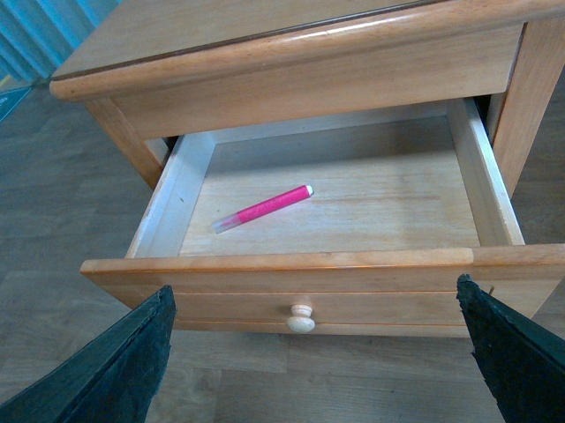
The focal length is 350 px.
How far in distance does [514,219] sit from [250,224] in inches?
10.86

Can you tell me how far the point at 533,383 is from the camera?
0.238 ft

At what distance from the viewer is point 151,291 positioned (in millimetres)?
321

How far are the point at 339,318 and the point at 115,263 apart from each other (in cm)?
20.6

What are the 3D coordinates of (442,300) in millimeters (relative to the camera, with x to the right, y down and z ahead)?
(124, 65, 271)

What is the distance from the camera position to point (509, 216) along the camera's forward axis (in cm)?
28.2

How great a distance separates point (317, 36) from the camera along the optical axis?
0.279 metres

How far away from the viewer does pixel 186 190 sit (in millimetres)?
461

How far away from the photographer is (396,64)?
297mm

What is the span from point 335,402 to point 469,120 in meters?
0.464

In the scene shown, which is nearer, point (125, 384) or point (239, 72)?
point (125, 384)

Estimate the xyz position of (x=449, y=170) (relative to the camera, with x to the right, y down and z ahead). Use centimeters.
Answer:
(19.4, -5.3, 40.6)

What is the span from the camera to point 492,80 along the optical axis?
0.300 m

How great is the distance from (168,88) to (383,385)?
0.531 m

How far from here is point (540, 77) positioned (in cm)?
29.2

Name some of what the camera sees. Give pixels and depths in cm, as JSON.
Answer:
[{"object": "open drawer", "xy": [300, 269], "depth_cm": 25.8}, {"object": "pink marker", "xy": [263, 209], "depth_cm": 43.8}, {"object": "round knob", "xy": [300, 318], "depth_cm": 29.6}]

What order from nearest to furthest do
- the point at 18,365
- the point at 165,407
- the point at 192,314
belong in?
1. the point at 192,314
2. the point at 165,407
3. the point at 18,365
